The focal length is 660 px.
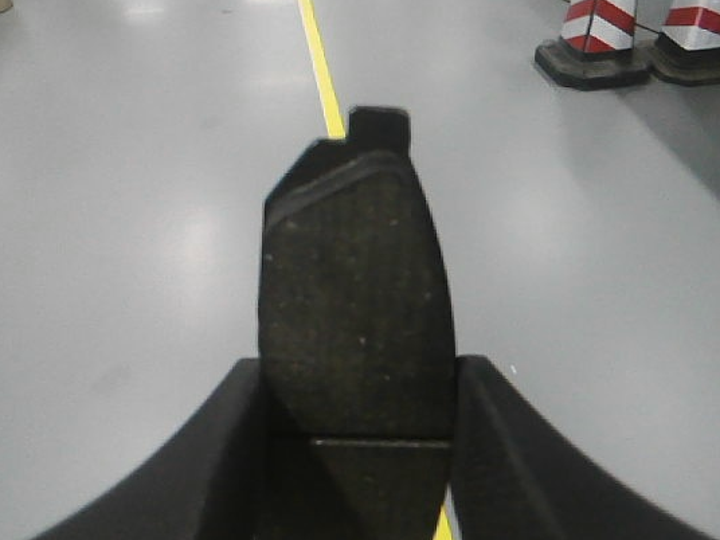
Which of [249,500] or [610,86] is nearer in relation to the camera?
[249,500]

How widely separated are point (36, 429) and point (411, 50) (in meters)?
1.99

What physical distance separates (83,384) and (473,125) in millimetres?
1432

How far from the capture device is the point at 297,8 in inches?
119.32

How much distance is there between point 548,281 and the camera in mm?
1617

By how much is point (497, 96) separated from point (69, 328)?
160.7 cm

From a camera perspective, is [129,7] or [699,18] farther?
[129,7]

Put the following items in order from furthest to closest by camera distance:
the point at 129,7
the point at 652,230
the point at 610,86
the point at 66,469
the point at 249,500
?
the point at 129,7 → the point at 610,86 → the point at 652,230 → the point at 66,469 → the point at 249,500

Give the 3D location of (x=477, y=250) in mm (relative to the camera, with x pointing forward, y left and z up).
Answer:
(1711, -304, 50)

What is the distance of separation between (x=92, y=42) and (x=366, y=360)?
3.07 metres

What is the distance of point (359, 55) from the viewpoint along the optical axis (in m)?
2.64

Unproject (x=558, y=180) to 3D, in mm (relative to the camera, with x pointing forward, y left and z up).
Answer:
(1942, -583, 263)

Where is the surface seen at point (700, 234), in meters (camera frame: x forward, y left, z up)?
(1.743, -0.893, 0.094)

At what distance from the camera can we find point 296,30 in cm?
284.4

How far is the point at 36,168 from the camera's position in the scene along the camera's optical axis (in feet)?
6.73

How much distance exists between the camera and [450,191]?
190.9 cm

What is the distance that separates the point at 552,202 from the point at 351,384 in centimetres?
184.4

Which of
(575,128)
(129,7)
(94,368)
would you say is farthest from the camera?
(129,7)

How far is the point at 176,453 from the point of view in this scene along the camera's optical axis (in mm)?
95

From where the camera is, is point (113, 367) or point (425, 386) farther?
point (113, 367)

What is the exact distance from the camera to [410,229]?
0.12 m

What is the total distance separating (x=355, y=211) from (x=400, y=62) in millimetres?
2590

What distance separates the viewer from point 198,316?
154.5 cm
